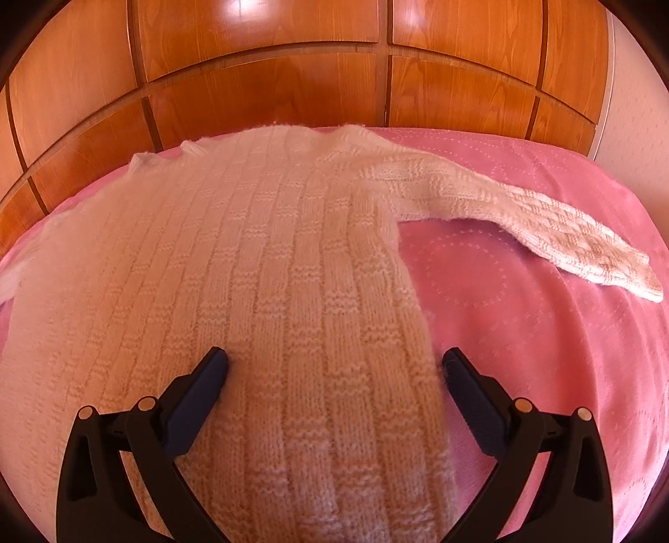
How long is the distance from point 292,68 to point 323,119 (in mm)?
112

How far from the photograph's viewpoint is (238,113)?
348mm

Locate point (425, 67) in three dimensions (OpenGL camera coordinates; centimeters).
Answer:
(16.0, 37.3, -31.7)

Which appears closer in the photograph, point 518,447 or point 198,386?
point 518,447

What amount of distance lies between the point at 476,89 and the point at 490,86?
1.61 inches

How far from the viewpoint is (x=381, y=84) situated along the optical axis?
0.344 metres

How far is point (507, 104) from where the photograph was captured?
36.6 centimetres

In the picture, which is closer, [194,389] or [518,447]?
[518,447]

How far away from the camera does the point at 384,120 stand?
0.402 meters

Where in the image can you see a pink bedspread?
[523,326]

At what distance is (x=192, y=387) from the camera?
0.077 metres

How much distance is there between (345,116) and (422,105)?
0.487ft

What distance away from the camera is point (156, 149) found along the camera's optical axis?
1.147 ft

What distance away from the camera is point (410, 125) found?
0.414 metres

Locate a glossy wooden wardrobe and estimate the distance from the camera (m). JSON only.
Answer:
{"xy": [335, 71], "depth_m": 0.319}

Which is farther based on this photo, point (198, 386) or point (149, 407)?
point (198, 386)

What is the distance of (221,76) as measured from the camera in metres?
0.288

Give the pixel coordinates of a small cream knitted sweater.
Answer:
(259, 259)

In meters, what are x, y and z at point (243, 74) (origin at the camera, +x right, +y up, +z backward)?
(-0.144, 0.326, -0.295)

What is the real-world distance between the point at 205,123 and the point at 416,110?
38.0cm
